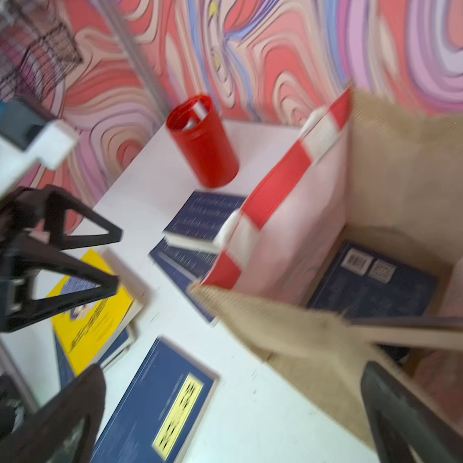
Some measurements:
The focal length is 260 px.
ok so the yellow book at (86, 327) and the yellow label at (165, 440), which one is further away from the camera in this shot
yellow book
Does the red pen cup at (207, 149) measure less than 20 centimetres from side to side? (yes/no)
yes
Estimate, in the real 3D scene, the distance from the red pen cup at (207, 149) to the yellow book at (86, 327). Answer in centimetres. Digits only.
38.5
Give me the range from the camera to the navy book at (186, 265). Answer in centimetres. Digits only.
50.0
